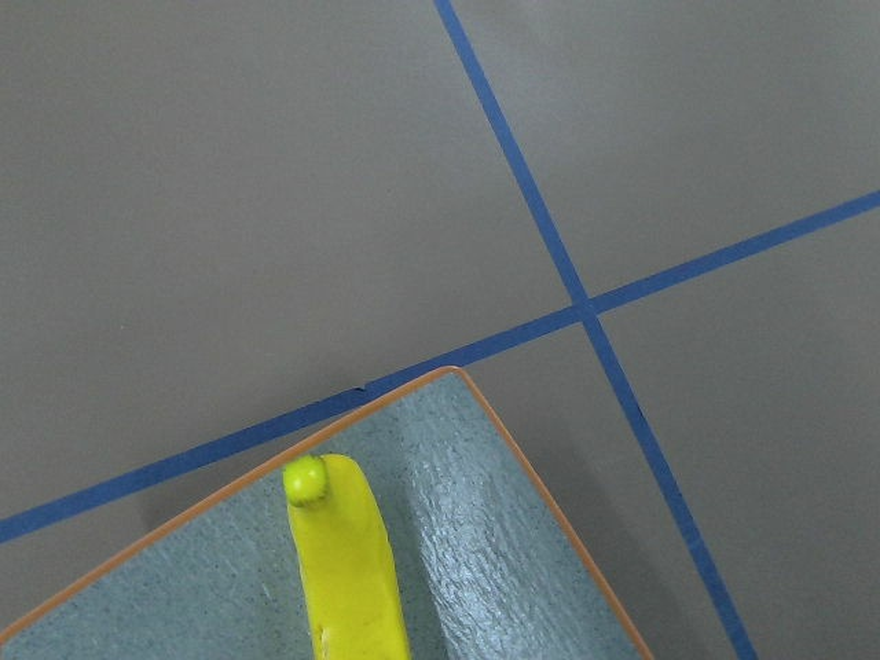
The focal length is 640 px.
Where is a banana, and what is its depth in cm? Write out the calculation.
Location: (340, 536)
Endpoints: (300, 568), (391, 551)
Size in pixels = √((391 − 300)² + (568 − 551)²) = 93 px
Real size ≈ 3.3 cm
Depth = focal length × real size / size in pixels = 640 × 3.3 / 93 = 22.7 cm
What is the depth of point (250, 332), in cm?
33.6
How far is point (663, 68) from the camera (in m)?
0.417
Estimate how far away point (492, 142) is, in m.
0.385
